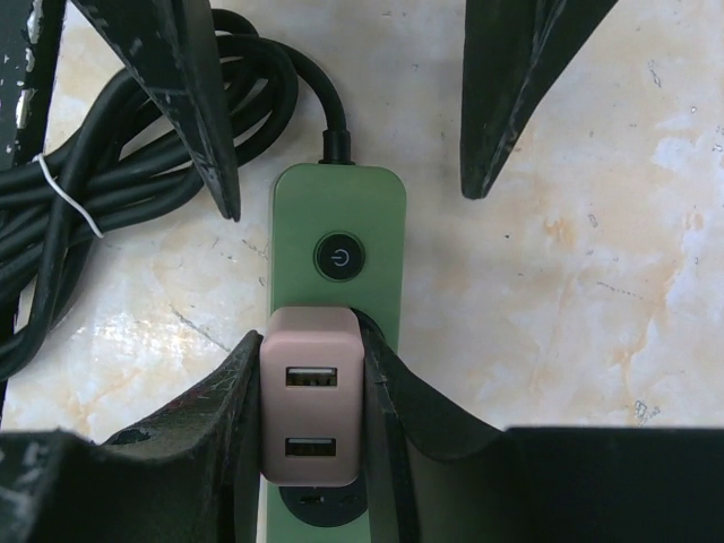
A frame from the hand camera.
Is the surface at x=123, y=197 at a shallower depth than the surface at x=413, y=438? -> no
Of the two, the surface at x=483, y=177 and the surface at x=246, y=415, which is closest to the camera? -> the surface at x=246, y=415
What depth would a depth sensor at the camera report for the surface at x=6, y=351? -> around 0.175 metres
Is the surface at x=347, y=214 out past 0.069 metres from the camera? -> yes
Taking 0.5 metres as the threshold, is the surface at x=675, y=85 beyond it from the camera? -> no
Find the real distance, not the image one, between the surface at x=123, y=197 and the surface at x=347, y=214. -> around 0.077 metres
